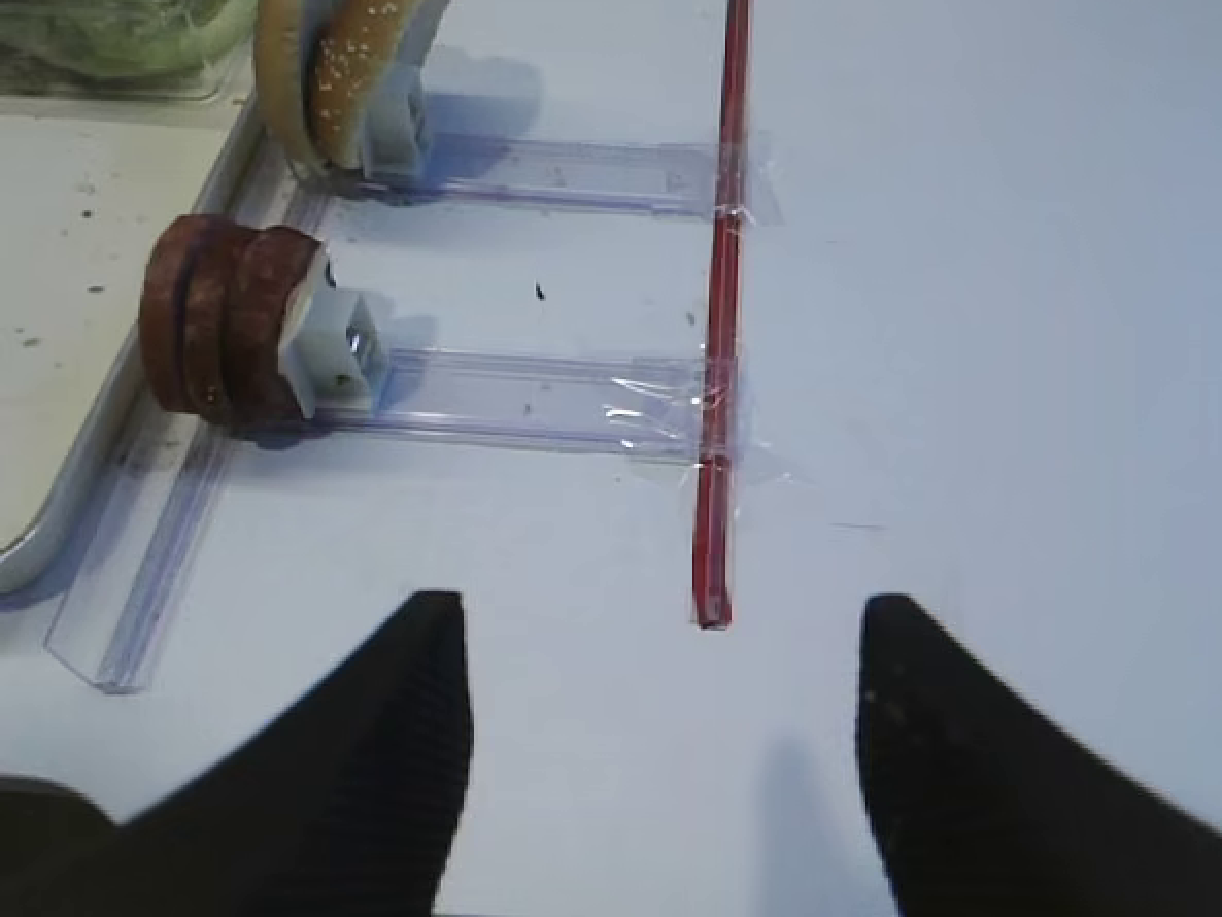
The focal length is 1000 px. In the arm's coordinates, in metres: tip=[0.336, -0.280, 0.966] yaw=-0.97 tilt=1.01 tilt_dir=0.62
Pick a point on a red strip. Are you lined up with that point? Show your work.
Red strip: at (711, 596)
Where the gripper would land, going straight down: (675, 915)
Gap right in the image ≈ 0.012 m
Gap up in the image ≈ 0.086 m
Image right, in the arm's axes = (cos(yaw), sin(yaw)) = (cos(-0.97), sin(-0.97)) = (0.565, -0.825)
Image up, in the arm's axes = (-sin(yaw), cos(yaw)) = (0.825, 0.565)
Move = gap right × image right + gap up × image up = 0.012 × (0.565, -0.825) + 0.086 × (0.825, 0.565) = (0.078, 0.039) m
New position = tip + move = (0.336, -0.280) + (0.078, 0.039) = (0.414, -0.241) m
Length of the move = √(0.078² + 0.039²) = 0.087 m
Lined up (within 0.02 m)? 0.087 ≥ 0.02, so no
